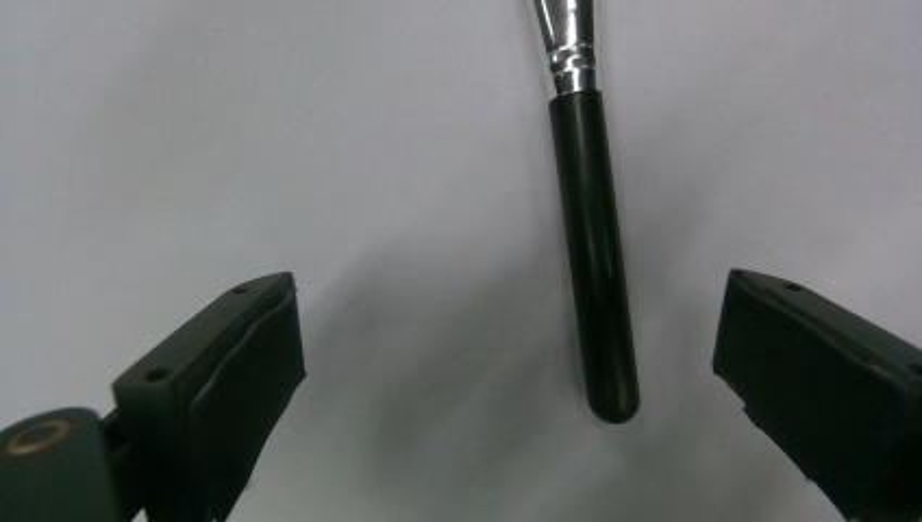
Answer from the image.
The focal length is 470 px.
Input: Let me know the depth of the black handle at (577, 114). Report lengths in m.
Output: Somewhere near 0.102 metres.
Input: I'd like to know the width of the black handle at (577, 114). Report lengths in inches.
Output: 0.4 inches
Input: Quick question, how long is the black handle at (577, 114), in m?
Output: 0.074 metres end to end.
